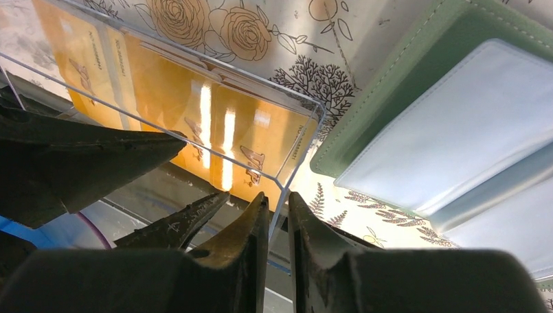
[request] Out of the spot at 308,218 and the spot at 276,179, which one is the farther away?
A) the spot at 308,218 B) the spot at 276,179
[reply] B)
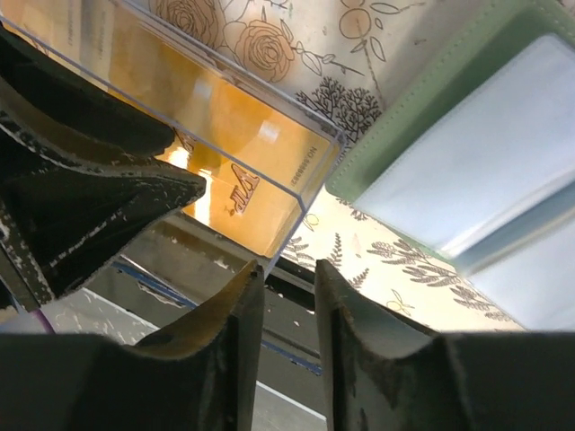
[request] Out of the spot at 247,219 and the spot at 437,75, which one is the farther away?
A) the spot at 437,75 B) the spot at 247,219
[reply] B)
